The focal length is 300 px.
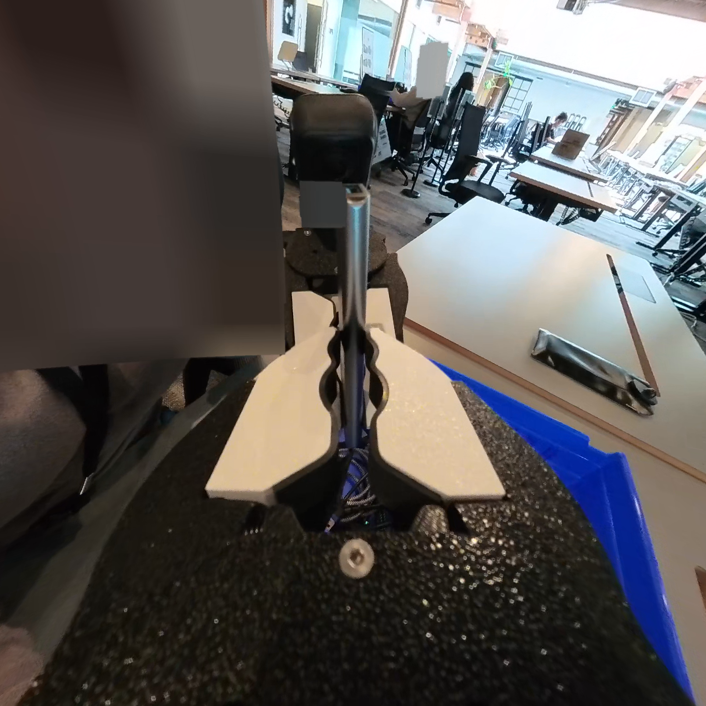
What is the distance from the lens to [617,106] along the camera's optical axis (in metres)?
4.654

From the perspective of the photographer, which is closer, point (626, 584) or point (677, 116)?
point (626, 584)

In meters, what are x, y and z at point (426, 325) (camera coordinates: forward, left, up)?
(0.552, -0.137, 0.052)

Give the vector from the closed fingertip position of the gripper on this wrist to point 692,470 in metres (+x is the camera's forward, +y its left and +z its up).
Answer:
(0.291, -0.499, -0.181)

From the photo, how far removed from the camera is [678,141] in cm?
447.4

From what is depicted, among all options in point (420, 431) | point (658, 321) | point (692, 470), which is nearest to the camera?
point (420, 431)

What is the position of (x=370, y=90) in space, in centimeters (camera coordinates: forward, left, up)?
(349.5, -20.2, 310.0)

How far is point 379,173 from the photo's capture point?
423.3 cm

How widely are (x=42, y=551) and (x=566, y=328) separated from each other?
2.832ft

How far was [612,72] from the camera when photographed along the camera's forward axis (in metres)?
4.536

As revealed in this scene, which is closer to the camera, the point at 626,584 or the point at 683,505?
the point at 626,584

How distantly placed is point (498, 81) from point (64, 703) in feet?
23.379

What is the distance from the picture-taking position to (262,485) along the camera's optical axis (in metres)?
0.065

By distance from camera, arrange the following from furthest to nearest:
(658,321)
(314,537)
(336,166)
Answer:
(658,321) > (336,166) > (314,537)

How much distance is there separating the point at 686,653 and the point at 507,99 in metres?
6.868

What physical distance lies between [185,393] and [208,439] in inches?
15.89

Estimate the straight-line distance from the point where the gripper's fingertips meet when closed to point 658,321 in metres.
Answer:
1.062

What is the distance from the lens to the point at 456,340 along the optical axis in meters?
0.534

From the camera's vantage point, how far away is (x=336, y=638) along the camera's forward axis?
0.136 feet

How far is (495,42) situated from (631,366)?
683.8 cm

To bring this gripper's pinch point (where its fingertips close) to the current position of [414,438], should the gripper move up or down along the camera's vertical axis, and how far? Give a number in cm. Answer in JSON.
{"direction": "down", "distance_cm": 3.1}

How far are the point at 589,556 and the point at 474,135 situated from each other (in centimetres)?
328.7

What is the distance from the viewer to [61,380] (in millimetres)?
238

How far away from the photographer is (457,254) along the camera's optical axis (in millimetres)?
834

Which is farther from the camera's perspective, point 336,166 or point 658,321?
point 658,321

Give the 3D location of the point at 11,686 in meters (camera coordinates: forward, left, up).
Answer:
(0.186, 0.215, -0.210)

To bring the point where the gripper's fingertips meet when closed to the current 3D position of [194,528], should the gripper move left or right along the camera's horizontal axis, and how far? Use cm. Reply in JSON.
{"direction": "left", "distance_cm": 3.1}
